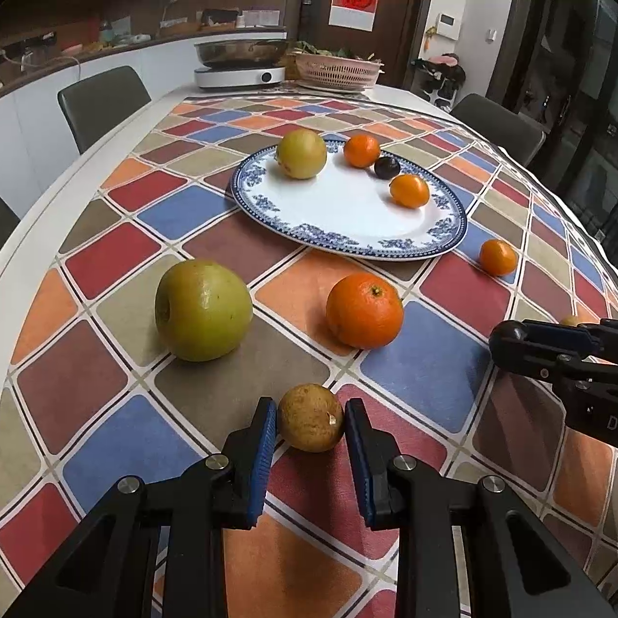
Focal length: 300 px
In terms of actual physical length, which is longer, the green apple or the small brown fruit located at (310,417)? the green apple
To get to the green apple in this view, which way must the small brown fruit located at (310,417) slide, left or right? left
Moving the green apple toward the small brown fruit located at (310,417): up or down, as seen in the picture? down
